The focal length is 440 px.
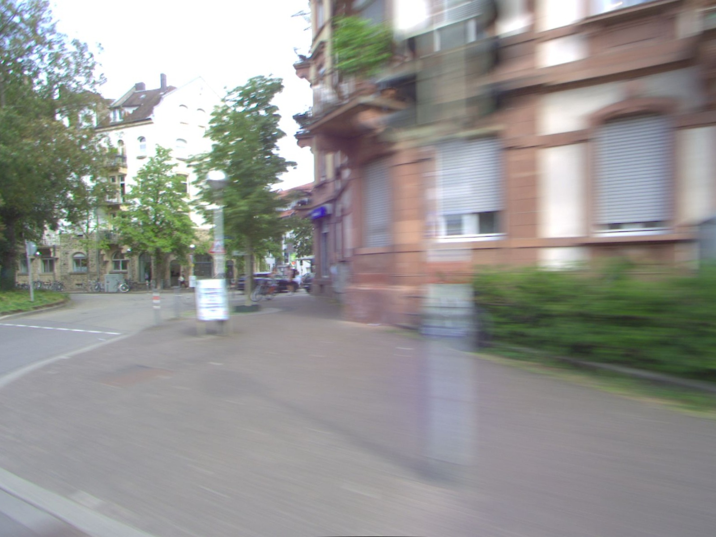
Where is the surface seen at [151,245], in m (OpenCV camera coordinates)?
(-16.45, -1.81, 35.56)

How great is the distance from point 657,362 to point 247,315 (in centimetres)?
1084

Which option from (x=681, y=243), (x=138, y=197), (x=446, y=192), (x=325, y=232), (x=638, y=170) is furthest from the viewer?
(x=138, y=197)

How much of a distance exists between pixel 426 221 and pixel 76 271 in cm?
4782

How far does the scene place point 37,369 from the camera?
23.8 feet

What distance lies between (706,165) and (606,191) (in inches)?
58.2

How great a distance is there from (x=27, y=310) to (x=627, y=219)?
20067 millimetres

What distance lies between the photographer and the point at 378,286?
10.1 m

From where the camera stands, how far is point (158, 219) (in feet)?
121

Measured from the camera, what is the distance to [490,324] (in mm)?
6804

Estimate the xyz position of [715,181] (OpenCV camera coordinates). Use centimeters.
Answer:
(581, -136, 700)

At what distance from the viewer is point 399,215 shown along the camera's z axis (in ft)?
31.3

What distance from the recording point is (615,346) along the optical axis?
4.94 meters

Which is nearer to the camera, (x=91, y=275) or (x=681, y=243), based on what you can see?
(x=681, y=243)

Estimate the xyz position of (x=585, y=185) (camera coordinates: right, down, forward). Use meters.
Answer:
(4.16, -1.47, 7.94)

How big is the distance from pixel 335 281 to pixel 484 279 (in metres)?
11.4

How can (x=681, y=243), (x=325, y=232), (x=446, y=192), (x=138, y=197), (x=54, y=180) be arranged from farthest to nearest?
1. (x=138, y=197)
2. (x=54, y=180)
3. (x=325, y=232)
4. (x=446, y=192)
5. (x=681, y=243)

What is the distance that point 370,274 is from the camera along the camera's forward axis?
10.5 meters

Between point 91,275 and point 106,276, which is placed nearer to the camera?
point 106,276

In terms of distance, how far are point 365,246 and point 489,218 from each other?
3.15 metres

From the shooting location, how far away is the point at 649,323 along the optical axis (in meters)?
4.77

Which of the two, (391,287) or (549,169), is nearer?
(549,169)

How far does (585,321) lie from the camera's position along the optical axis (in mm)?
5470
